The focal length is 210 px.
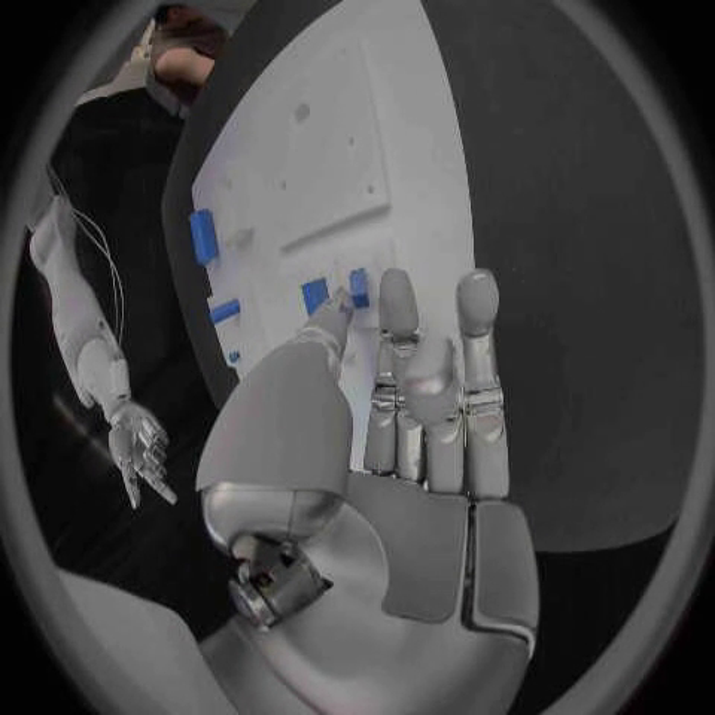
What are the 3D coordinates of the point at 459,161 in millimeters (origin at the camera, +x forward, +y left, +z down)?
(89, -58, -92)

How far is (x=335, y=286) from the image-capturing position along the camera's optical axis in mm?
156

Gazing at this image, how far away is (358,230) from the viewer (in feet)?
0.450

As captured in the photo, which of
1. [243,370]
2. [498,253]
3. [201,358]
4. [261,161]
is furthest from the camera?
[201,358]

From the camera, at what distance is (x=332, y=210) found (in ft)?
0.436

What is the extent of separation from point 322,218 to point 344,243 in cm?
2.3

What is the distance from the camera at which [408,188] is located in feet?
0.361

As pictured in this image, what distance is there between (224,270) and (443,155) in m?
0.296

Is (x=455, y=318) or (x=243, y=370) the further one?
(x=243, y=370)

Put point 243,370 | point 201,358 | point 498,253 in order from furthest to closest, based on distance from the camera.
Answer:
point 201,358, point 243,370, point 498,253

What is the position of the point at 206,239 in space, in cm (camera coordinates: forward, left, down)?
(21.8, 21.7, -13.2)

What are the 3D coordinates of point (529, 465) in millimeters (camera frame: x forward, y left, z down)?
(133, -151, 78)

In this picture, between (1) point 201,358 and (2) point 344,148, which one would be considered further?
(1) point 201,358

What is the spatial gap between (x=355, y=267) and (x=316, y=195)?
0.182ft

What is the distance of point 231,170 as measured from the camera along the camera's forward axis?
0.162 metres

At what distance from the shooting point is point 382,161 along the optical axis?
0.345ft

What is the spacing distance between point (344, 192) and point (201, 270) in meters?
0.354

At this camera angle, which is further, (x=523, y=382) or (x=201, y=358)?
(x=201, y=358)

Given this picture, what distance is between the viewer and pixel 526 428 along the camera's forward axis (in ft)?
0.412

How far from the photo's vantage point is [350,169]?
0.115 m

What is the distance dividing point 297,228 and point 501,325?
0.167 meters

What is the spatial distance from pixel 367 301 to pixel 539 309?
11.7 cm

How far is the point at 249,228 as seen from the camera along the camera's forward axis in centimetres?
18.4
